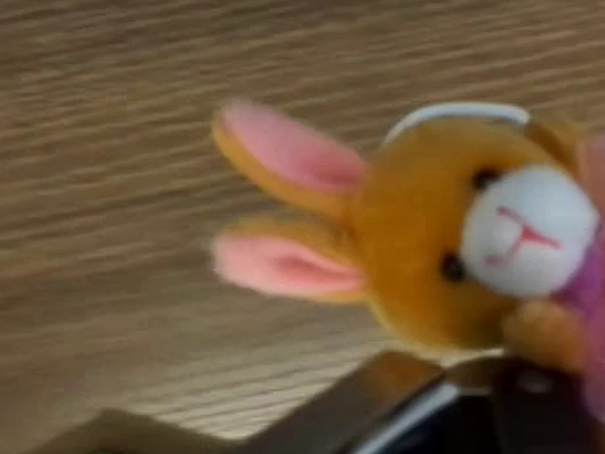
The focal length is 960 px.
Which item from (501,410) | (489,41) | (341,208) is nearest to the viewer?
(501,410)

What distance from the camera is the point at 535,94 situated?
0.785ft

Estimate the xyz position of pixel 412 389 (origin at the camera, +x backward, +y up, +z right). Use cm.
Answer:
(-12.1, -2.1, 1.4)

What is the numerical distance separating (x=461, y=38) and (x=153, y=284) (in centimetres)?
10.3

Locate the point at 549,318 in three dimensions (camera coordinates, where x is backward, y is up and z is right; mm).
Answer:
(-134, -13, 35)

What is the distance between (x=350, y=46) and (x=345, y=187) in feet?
0.309

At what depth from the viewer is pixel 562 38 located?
234mm

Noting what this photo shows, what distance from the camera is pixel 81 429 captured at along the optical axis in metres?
0.276

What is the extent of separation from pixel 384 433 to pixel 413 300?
1.26 inches

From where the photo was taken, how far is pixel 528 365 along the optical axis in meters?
0.131

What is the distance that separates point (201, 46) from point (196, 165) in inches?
1.19

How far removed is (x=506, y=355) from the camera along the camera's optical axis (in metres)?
0.136

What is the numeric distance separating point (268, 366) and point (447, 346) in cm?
13.4

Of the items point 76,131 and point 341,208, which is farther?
point 76,131

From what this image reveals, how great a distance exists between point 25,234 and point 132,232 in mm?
27

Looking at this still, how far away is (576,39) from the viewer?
0.234 metres

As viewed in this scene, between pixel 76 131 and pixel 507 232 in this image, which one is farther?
pixel 76 131

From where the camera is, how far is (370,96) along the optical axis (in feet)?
0.789

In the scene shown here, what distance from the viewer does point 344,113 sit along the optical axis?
0.242m

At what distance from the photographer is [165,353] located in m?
0.267

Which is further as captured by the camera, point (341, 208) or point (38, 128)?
point (38, 128)

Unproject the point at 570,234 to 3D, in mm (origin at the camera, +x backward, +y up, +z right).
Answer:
(-133, -1, 38)

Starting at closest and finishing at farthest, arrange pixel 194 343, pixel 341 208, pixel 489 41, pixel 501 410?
pixel 501 410 < pixel 341 208 < pixel 489 41 < pixel 194 343
